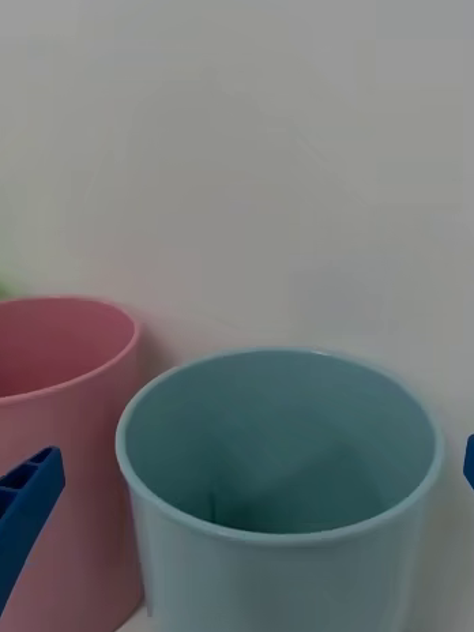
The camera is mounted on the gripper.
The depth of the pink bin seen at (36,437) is 0.319 metres.
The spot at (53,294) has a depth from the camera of 0.489 metres.
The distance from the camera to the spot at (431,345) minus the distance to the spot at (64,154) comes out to -0.113 metres.
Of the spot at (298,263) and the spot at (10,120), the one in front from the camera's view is the spot at (298,263).
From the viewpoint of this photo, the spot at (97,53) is 0.374 metres away.
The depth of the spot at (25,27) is 0.402 metres.
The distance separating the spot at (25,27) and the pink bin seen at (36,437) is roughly 0.303 metres.
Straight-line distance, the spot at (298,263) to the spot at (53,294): 0.253 metres.
